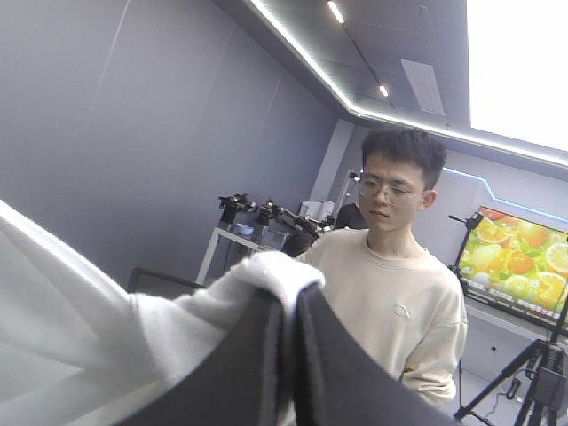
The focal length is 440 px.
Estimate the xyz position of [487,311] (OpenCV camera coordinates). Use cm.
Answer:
(185.5, 108.3, 401.0)

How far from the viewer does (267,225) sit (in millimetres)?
3264

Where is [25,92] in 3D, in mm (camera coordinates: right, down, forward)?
(-1260, -488, 2164)

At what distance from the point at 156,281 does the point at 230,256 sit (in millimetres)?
1354

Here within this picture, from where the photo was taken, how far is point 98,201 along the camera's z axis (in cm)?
270.9

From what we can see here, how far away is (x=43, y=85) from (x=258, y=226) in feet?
5.55

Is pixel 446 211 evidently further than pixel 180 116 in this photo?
Yes

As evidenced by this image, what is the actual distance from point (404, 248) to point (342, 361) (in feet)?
3.63

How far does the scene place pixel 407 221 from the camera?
3.533 feet

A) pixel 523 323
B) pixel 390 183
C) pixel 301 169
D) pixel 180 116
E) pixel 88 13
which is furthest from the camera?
pixel 301 169

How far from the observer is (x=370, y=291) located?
113.6cm

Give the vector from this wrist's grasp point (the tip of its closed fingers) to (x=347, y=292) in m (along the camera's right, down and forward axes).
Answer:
(0.170, 0.234, 1.048)

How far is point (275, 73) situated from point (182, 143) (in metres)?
1.24

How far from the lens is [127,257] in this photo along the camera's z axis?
303.5 cm

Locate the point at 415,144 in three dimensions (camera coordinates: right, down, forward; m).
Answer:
(0.310, -0.113, 1.026)

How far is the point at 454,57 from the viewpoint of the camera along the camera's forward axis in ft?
10.05

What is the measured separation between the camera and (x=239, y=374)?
73mm

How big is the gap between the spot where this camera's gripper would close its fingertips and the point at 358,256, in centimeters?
110.4

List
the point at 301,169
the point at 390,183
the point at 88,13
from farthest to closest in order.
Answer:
the point at 301,169, the point at 88,13, the point at 390,183

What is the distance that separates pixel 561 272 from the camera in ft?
12.55

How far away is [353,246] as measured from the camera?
1222mm

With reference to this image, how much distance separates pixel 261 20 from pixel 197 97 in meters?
0.76

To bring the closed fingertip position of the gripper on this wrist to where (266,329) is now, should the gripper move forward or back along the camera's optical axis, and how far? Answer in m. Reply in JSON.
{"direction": "back", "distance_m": 0.034}

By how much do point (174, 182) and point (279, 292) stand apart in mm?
3218

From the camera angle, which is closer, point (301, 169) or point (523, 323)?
point (523, 323)

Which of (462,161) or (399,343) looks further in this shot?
(462,161)

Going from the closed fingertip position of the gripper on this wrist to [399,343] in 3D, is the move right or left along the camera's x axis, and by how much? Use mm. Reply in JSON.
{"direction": "right", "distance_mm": 286}
